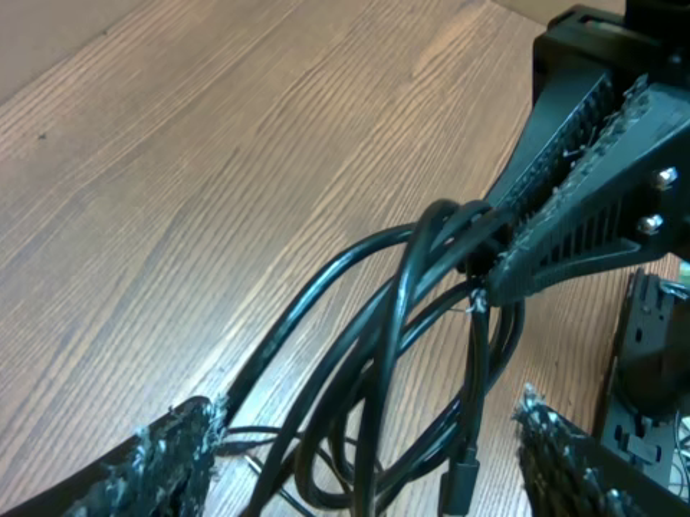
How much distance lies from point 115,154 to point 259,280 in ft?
0.755

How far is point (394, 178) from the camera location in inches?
22.48

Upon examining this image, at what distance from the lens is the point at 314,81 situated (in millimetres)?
636

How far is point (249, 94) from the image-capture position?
61.2 centimetres

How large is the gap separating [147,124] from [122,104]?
0.044 metres

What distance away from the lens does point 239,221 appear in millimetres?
521

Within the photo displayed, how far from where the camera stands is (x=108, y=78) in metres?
0.599

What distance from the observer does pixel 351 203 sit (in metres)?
0.547

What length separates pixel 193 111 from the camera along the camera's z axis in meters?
0.589

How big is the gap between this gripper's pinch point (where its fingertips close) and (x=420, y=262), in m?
0.037

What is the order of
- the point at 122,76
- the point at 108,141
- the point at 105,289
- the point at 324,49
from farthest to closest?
1. the point at 324,49
2. the point at 122,76
3. the point at 108,141
4. the point at 105,289

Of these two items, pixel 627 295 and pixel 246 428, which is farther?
pixel 627 295

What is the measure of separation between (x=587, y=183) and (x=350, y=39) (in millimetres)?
633

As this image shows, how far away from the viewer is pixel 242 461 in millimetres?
408

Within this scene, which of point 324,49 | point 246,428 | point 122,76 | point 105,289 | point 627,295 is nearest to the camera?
point 246,428

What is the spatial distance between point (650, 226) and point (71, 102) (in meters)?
0.628

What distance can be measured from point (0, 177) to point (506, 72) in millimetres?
663

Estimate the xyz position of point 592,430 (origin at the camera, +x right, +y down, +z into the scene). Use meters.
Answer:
(0.246, 0.170, 0.444)

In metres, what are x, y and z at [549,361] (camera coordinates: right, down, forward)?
(0.216, 0.108, 0.477)

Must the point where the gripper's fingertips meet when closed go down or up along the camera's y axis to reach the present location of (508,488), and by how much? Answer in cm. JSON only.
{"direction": "down", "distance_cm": 17.7}

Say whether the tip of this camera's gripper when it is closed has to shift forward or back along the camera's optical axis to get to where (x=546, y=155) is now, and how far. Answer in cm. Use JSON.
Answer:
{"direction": "forward", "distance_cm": 5.1}

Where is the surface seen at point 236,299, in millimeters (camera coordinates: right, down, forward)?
(-108, 41, 477)

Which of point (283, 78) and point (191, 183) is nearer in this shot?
point (191, 183)

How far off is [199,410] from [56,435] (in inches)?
15.80

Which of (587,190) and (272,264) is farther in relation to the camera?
(272,264)

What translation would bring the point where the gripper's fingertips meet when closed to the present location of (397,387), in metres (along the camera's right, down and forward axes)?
(0.046, 0.091, 0.356)

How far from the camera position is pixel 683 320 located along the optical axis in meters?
0.360
